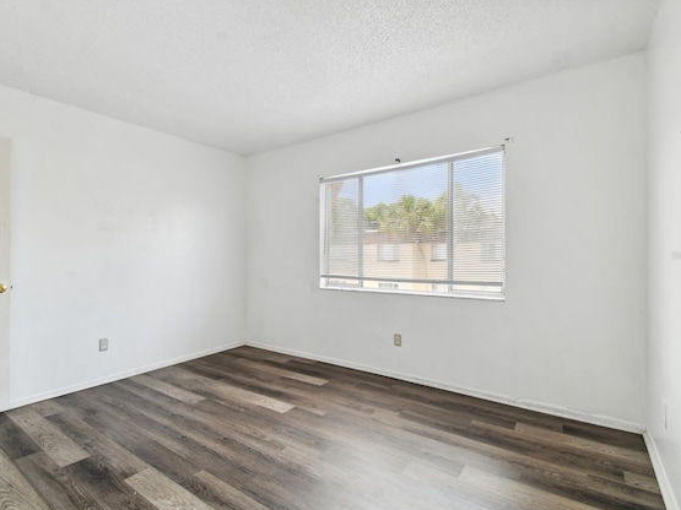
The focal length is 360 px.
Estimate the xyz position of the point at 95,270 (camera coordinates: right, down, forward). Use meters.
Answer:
(-2.32, 0.15, 3.27)

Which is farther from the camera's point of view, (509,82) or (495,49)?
(509,82)

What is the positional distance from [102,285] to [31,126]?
146cm

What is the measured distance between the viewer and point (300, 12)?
1981 millimetres

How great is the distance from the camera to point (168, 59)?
7.87ft

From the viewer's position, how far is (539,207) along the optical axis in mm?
2824

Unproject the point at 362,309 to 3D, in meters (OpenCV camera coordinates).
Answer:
(0.22, 0.58, 3.79)

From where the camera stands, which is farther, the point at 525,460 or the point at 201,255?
the point at 201,255

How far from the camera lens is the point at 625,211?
8.27ft

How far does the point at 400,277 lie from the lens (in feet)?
11.8

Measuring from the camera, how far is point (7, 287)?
8.70 feet

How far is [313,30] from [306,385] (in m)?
2.83

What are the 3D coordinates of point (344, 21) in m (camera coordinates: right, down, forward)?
(0.02, -1.34, 2.06)

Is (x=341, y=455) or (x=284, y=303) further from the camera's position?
(x=284, y=303)

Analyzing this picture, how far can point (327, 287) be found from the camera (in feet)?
13.5

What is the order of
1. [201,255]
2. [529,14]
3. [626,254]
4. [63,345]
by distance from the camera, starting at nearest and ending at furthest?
[529,14], [626,254], [63,345], [201,255]

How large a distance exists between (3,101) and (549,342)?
15.2 feet

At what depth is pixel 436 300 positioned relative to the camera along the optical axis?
10.8ft

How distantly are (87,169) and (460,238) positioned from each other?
11.3 feet

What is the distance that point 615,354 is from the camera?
2551mm

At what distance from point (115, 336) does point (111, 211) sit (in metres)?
1.23

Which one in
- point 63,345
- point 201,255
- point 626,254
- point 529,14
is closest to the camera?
point 529,14

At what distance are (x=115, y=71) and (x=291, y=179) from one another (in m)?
2.14
